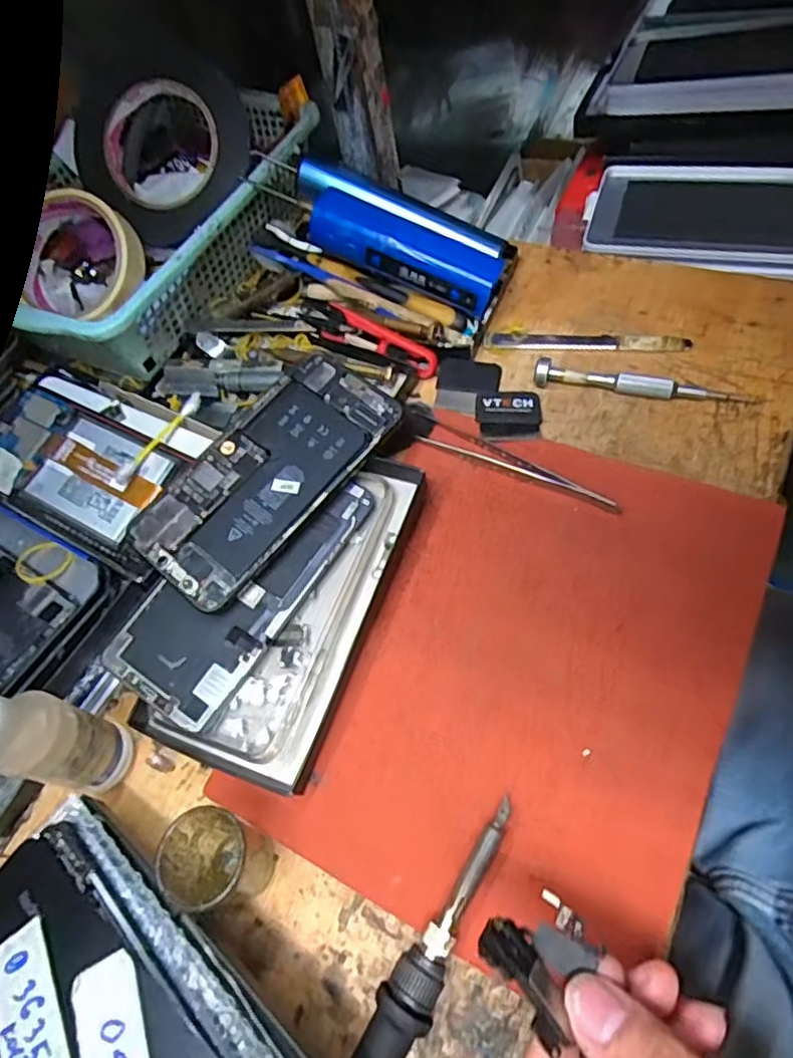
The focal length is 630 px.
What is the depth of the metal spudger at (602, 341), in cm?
41.3
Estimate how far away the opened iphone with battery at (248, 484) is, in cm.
34.8
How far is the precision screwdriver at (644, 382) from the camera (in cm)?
38.1
